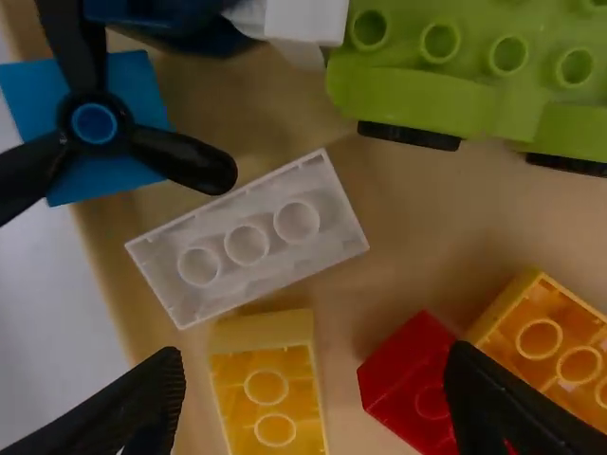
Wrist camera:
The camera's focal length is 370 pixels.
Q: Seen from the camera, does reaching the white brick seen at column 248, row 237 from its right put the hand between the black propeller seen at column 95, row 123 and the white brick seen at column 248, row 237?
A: no
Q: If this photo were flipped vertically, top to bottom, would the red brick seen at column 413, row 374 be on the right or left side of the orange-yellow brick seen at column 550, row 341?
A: left
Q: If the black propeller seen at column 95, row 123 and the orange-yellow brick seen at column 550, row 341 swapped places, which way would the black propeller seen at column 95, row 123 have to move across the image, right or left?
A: right
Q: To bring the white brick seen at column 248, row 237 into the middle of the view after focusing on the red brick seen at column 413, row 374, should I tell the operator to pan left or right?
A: left
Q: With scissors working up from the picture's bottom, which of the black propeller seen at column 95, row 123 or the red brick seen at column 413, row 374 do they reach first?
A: the red brick
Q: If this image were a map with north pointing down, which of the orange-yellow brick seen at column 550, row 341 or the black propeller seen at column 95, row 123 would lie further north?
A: the orange-yellow brick
